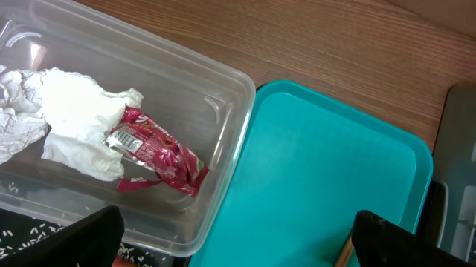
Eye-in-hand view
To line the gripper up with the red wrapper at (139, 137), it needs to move 103 millimeters to the left.
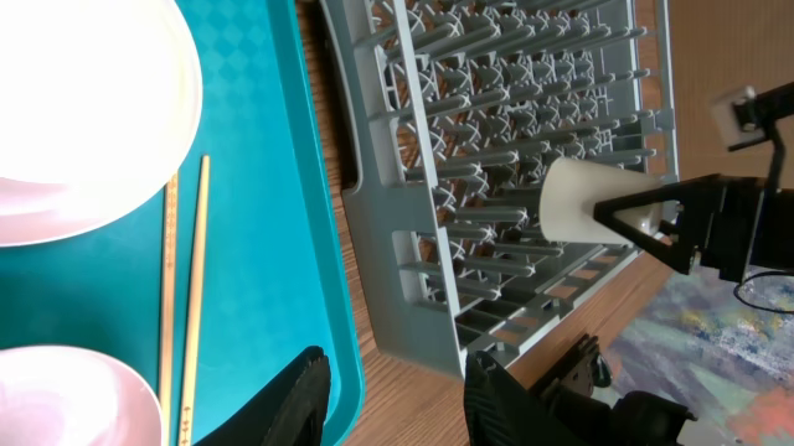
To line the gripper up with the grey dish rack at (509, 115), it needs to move 127 millimeters to the right.
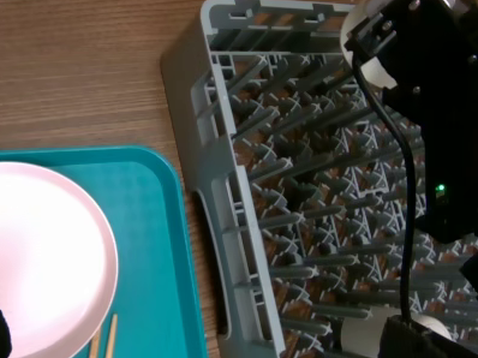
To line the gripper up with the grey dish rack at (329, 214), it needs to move 160 millimeters to the right.
